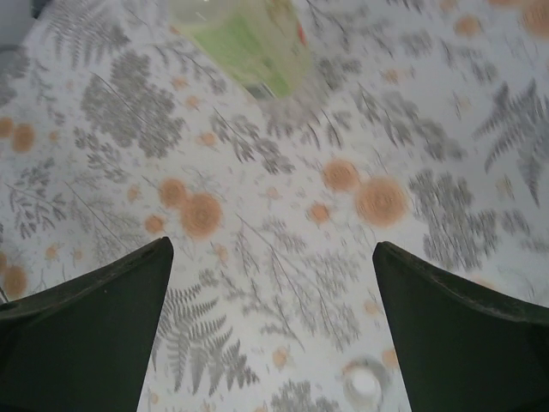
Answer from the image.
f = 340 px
Report the depth value at the bottle near x=244, y=39. ~17.4 cm
How far is the point at x=190, y=257 located from the point at x=406, y=372? ~25.9 cm
Out of the point at x=201, y=75 and the point at x=57, y=15, which is closer in? the point at x=201, y=75
Depth ordering question: the point at x=406, y=372 in front of the point at x=195, y=158 relative to the camera? yes
How much larger is the depth of the point at x=19, y=38 than that of the point at x=316, y=240? ~20.3 cm
Is it more than 70 cm from the camera to the point at x=190, y=257? no
